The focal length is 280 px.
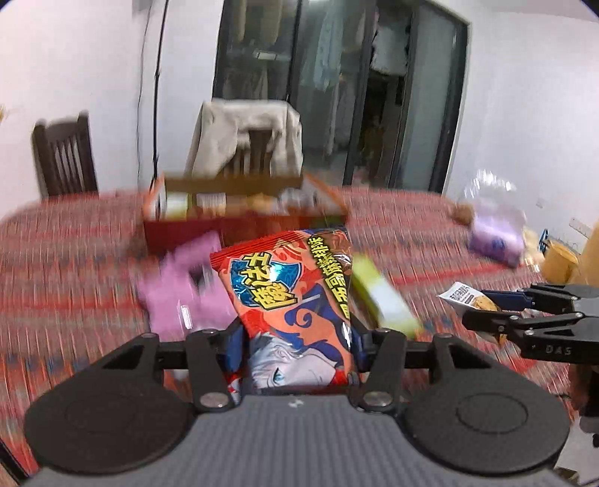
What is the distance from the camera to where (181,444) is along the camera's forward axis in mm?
42

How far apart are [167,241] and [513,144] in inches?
109.31

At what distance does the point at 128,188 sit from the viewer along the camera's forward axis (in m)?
1.472

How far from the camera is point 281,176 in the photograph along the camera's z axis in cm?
61.7

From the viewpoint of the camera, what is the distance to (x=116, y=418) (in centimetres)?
4.4

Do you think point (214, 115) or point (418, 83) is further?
point (418, 83)

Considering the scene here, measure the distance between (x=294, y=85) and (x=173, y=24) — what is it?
1021 mm

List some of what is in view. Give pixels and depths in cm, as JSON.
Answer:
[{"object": "open red cardboard box", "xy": [243, 229], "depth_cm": 40.8}, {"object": "purple bag", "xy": [494, 236], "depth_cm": 49.6}, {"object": "green packet", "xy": [382, 300], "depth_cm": 32.5}]

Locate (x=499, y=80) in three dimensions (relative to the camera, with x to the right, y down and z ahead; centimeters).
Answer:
(193.4, -162.0, 178.2)

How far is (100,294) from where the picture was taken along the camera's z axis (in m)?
0.291

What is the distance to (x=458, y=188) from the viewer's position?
250.3cm

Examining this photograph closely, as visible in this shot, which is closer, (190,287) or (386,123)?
(190,287)

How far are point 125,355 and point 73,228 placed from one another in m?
0.528

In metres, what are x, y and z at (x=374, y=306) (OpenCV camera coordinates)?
(0.091, 0.067, 0.318)

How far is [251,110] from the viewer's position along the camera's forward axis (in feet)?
3.931

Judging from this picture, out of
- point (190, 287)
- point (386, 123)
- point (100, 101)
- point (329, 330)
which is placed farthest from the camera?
point (386, 123)

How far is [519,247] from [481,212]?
125 mm

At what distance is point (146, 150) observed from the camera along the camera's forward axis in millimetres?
1534
